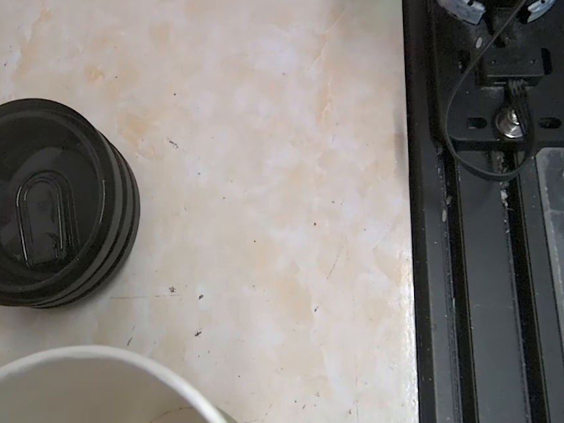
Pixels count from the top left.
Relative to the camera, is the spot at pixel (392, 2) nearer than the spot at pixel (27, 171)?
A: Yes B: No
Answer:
B: No
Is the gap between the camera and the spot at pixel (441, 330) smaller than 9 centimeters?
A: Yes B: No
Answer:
B: No
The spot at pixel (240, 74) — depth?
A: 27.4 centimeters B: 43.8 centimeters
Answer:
A: 27.4 centimeters
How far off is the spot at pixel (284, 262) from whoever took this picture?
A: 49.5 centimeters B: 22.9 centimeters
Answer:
B: 22.9 centimeters
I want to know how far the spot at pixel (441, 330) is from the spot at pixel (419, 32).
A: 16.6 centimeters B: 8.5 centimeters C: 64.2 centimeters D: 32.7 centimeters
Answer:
A: 16.6 centimeters
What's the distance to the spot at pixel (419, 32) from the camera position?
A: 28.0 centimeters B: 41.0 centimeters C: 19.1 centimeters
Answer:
A: 28.0 centimeters
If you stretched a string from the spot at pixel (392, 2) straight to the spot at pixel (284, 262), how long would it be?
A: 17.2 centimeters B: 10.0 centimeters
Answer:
A: 17.2 centimeters
